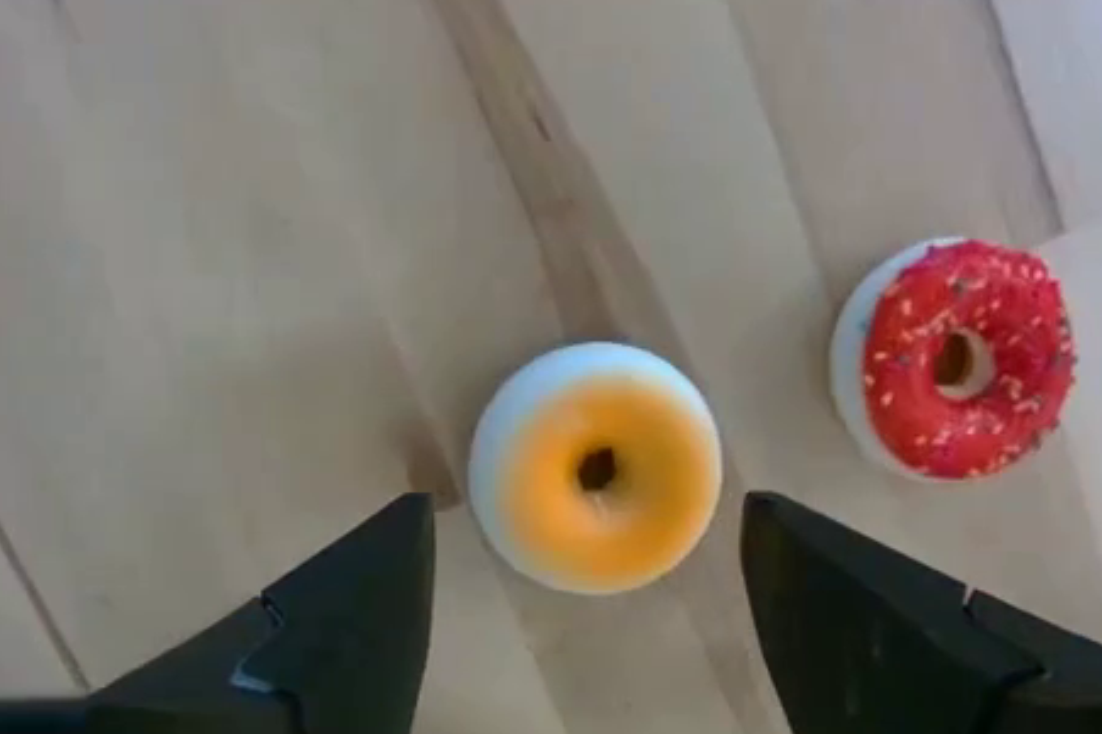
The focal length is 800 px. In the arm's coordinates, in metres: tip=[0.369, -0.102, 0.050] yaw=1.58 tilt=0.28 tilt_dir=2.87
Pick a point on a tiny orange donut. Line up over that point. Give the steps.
Tiny orange donut: at (593, 464)
Spot straight below the gripper: (568, 481)
Offset right in the image ≈ 0.005 m
Offset up in the image ≈ 0.003 m
Image right, in the arm's axes = (cos(yaw), sin(yaw)) = (cos(1.58), sin(1.58)) = (-0.009, 1.000)
Image up, in the arm's axes = (-sin(yaw), cos(yaw)) = (-1.000, -0.009)
Move = offset right × image right + offset up × image up = 0.005 × (-0.009, 1.000) + 0.003 × (-1.000, -0.009) = (-0.003, 0.005) m
Goal = tip + move = (0.369, -0.102) + (-0.003, 0.005) = (0.366, -0.097) m
Distance to move = √((-0.003)² + 0.005²) = 0.006 m
Lined up before moving (within 0.02 m)? 0.006 < 0.02, so yes
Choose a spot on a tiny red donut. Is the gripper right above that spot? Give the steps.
Tiny red donut: at (954, 359)
Spot straight below the gripper: (568, 481)
Offset right in the image ≈ 0.078 m
Offset up in the image ≈ 0.023 m
Image right, in the arm's axes = (cos(yaw), sin(yaw)) = (cos(1.58), sin(1.58)) = (-0.009, 1.000)
Image up, in the arm's axes = (-sin(yaw), cos(yaw)) = (-1.000, -0.009)
Move = offset right × image right + offset up × image up = 0.078 × (-0.009, 1.000) + 0.023 × (-1.000, -0.009) = (-0.024, 0.078) m
Goal = tip + move = (0.369, -0.102) + (-0.024, 0.078) = (0.345, -0.024) m
Distance to move = √((-0.024)² + 0.078²) = 0.082 m
Lined up (within 0.02 m)? 0.082 ≥ 0.02, so no
